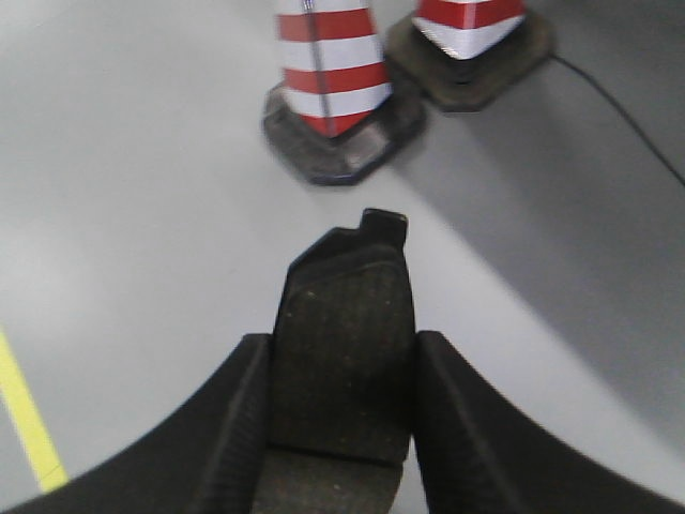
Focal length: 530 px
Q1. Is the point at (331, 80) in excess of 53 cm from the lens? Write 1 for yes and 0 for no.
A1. 1

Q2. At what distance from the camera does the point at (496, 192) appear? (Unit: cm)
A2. Roughly 120.4 cm

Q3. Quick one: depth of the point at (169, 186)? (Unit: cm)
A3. Roughly 136.3 cm

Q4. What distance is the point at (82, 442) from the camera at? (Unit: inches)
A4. Roughly 43.8 in

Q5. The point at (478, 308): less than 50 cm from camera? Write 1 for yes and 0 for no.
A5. 0

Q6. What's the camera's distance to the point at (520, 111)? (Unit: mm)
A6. Roughly 1279 mm

